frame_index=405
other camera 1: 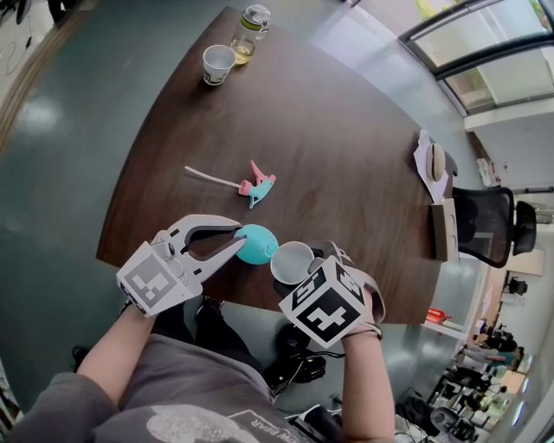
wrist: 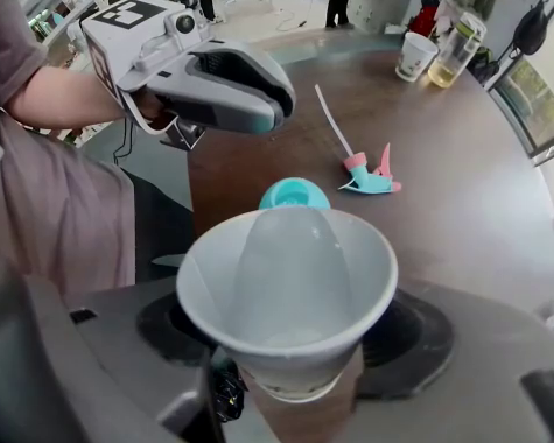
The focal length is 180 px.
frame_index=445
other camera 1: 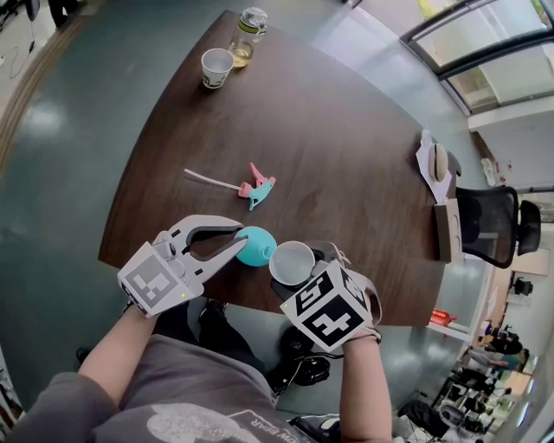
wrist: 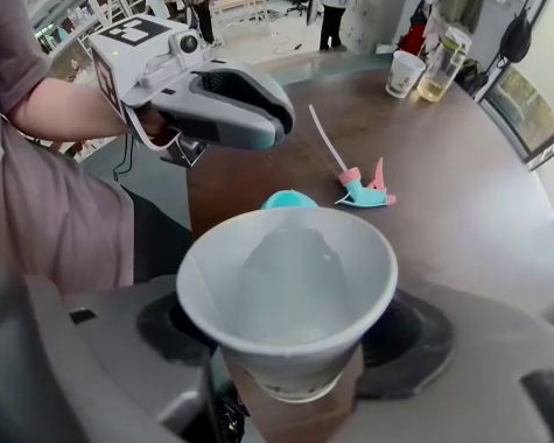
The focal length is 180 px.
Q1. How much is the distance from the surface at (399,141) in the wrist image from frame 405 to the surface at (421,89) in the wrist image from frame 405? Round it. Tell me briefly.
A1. Best guess: 18 cm.

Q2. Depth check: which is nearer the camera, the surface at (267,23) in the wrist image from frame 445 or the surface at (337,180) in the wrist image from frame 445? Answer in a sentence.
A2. It looks like the surface at (337,180) in the wrist image from frame 445 is nearer.

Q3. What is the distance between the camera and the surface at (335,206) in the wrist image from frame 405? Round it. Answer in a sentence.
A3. It's roughly 24 cm from the lens.

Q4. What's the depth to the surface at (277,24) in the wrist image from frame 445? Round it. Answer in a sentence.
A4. The depth is 161 cm.

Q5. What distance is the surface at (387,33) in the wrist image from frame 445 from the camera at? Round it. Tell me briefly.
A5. Roughly 128 cm from the viewpoint.

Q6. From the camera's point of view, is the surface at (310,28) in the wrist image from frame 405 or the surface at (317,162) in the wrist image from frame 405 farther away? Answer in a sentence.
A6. The surface at (310,28) in the wrist image from frame 405 is farther.

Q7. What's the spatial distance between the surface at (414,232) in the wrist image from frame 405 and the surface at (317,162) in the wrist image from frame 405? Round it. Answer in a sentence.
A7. It comes to 18 cm.

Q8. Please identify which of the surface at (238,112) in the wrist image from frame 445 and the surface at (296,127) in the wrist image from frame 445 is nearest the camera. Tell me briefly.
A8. the surface at (238,112) in the wrist image from frame 445

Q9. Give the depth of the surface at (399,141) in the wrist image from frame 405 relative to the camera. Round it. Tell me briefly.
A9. Close to 23 cm.

